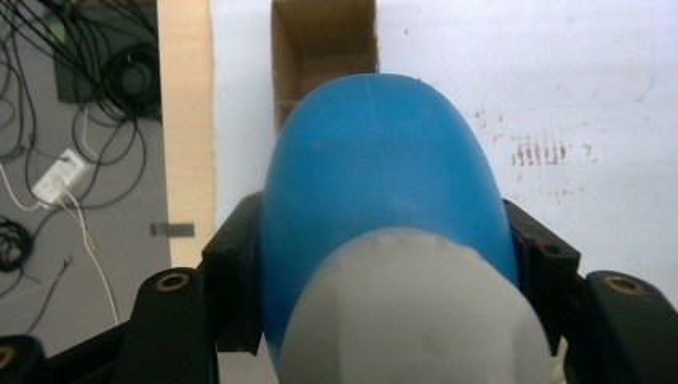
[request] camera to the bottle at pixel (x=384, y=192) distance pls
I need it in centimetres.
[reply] around 7 centimetres
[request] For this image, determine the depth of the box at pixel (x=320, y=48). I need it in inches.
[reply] around 18 inches
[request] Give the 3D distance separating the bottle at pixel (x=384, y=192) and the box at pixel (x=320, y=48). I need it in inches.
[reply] around 17 inches
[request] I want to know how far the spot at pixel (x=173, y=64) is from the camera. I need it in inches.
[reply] around 21 inches
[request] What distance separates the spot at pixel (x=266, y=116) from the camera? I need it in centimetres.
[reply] around 51 centimetres
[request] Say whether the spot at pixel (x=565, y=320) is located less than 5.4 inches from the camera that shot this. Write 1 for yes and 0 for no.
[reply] 1
